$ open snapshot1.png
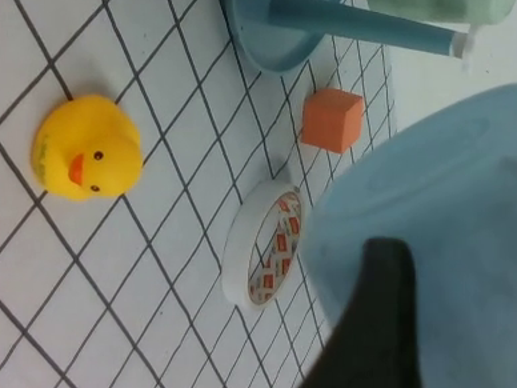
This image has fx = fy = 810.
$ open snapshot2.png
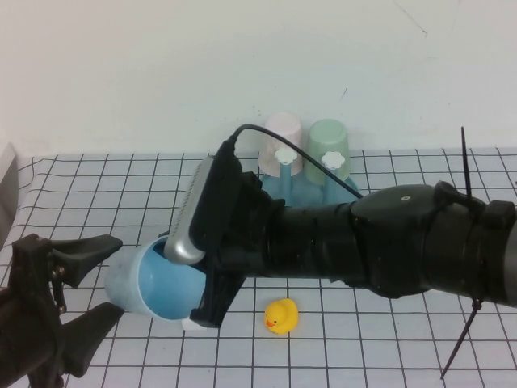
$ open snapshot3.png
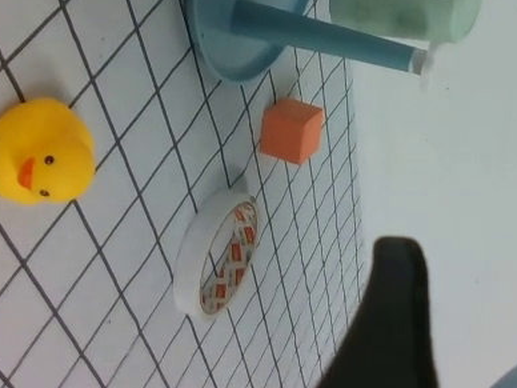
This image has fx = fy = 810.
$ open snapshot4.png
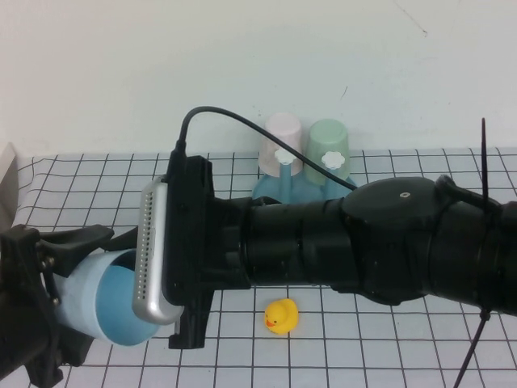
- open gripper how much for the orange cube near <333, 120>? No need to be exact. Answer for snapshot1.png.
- 50 mm
